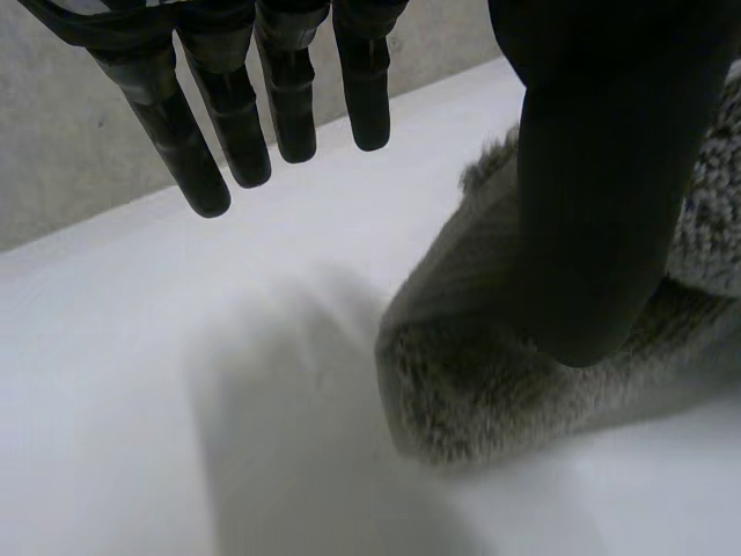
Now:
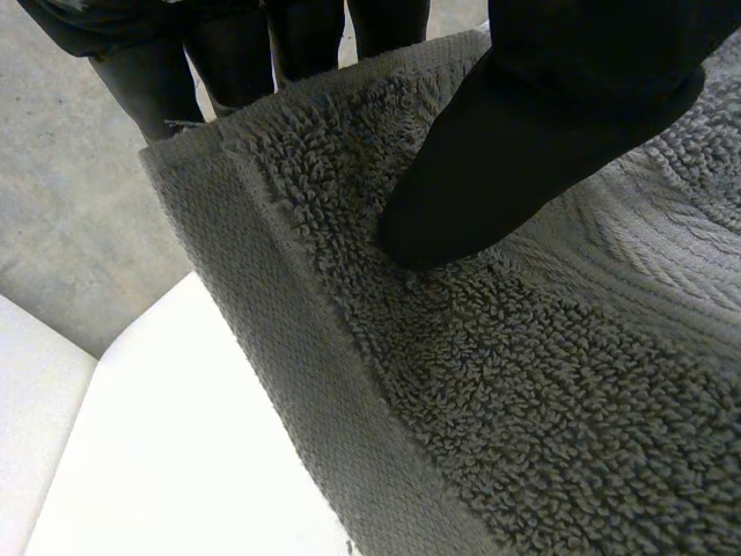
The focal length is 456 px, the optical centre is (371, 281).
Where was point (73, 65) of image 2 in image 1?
out of view
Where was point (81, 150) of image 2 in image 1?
out of view
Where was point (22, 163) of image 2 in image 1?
out of view
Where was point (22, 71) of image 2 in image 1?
out of view
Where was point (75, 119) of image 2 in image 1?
out of view
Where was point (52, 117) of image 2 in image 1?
out of view
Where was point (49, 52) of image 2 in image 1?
out of view
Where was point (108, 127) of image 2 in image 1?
out of view
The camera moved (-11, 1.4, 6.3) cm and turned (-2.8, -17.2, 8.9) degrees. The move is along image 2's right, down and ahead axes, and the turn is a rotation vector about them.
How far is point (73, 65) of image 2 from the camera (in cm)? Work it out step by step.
Same point in image 1: out of view, so can't triangulate
Depth by eye ≈ 48.3 cm
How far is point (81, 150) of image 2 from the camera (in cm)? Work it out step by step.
Same point in image 1: out of view, so can't triangulate
Depth by eye ≈ 51.4 cm
